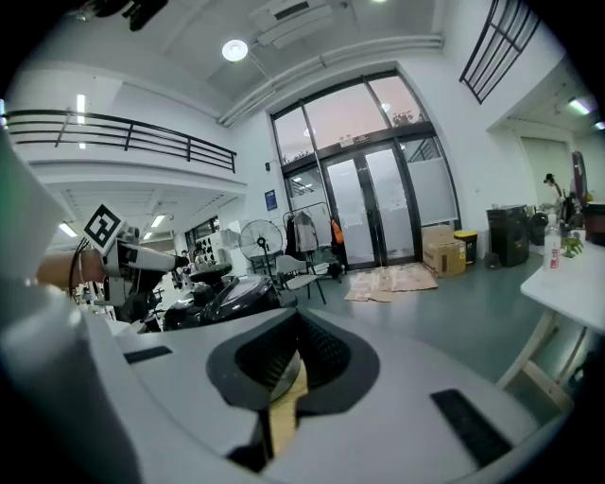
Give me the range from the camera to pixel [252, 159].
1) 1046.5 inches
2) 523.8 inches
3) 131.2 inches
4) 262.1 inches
3
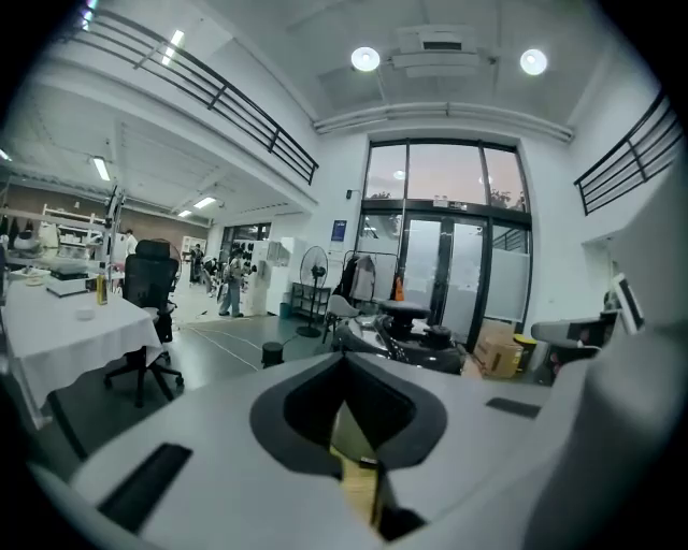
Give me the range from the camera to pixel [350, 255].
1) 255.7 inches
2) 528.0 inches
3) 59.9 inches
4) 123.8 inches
4
